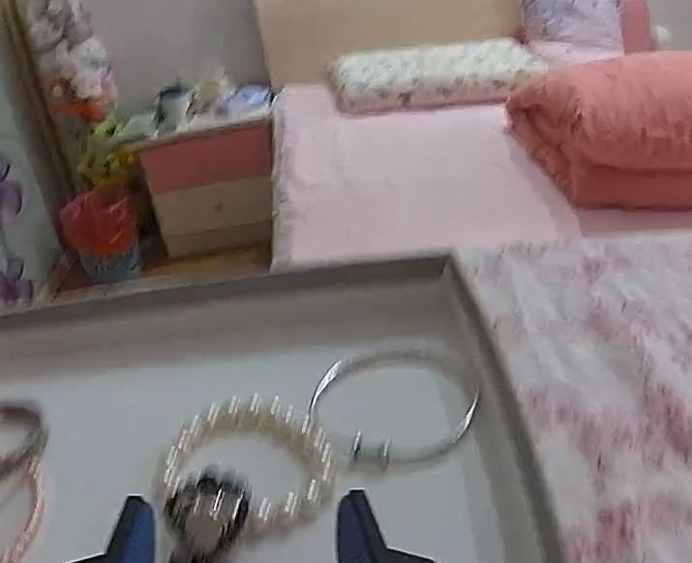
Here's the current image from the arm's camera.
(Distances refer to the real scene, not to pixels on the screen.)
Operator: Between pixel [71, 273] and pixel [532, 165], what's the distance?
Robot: Roughly 164 cm
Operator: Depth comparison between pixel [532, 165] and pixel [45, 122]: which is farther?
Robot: Pixel [45, 122]
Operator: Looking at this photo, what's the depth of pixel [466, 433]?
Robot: Roughly 23 cm
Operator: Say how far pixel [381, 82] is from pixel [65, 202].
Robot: Roughly 133 cm
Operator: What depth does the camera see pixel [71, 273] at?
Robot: Roughly 206 cm
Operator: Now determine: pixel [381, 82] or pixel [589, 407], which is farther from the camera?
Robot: Pixel [381, 82]
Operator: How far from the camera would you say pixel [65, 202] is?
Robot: Roughly 218 cm
